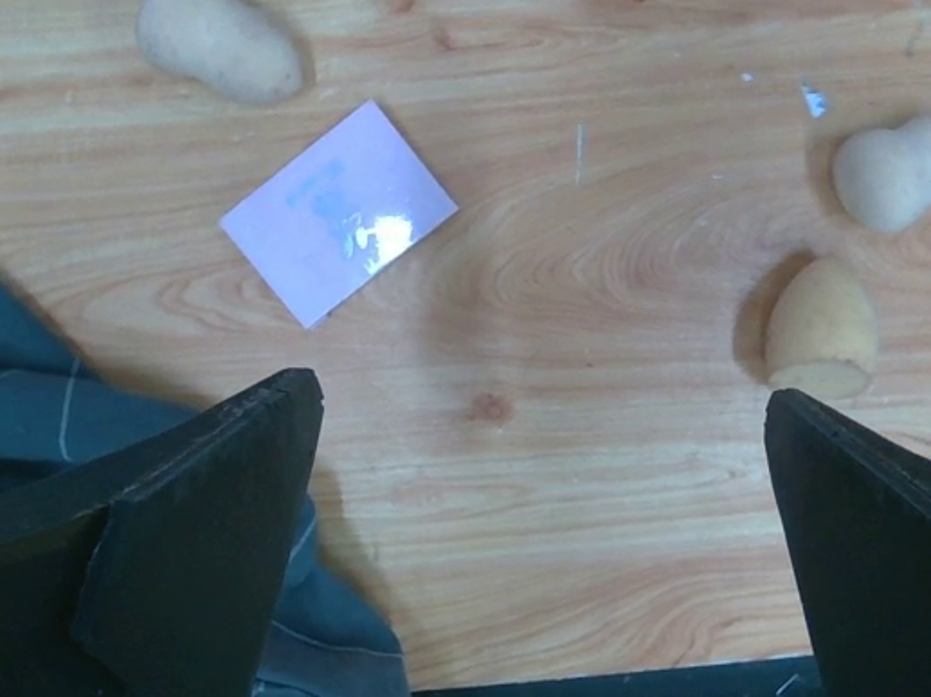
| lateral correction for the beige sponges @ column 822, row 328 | Right. |
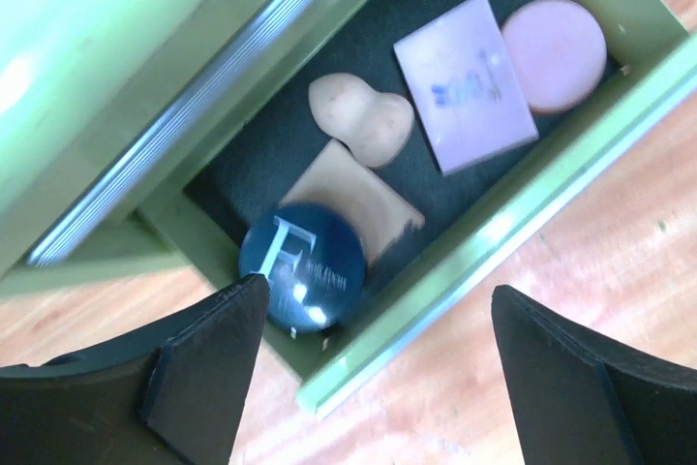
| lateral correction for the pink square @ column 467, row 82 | Right. |
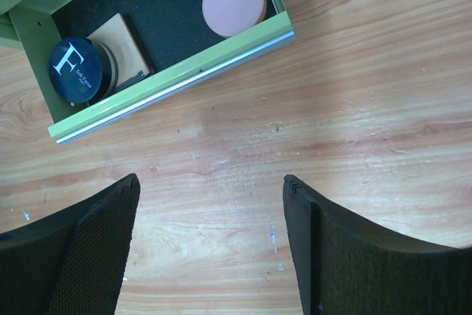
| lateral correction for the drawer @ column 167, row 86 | Left. |
